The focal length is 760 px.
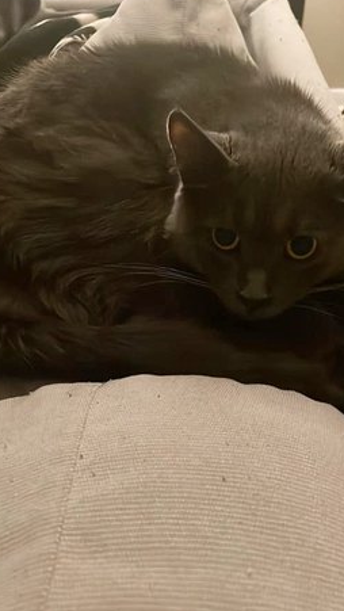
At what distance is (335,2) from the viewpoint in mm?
3111

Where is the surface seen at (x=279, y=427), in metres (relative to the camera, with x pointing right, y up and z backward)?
(0.10, -0.12, -0.72)

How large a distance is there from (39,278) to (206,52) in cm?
57

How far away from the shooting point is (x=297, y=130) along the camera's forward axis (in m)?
1.09

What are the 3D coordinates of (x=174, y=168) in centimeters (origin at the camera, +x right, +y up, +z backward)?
(0, 20, -110)

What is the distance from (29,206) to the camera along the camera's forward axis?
107cm

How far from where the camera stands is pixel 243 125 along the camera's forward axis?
113cm

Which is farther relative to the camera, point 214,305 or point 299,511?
point 214,305

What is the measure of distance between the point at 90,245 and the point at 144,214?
9 cm

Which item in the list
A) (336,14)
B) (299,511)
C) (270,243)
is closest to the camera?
(299,511)

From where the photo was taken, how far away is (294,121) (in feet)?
3.68

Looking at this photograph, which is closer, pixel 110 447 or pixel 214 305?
pixel 110 447

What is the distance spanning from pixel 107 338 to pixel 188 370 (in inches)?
4.3

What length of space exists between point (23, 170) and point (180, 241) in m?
0.26

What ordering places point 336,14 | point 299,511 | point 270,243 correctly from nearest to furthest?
point 299,511
point 270,243
point 336,14

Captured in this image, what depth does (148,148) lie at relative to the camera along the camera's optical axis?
113cm

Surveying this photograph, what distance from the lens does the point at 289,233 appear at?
3.32 feet

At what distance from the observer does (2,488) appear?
649 mm

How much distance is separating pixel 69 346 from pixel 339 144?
0.46 m

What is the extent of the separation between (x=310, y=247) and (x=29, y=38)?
3.66 ft

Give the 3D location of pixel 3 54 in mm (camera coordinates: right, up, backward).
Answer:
(-401, 594, -1826)

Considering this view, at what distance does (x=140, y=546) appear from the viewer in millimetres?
554
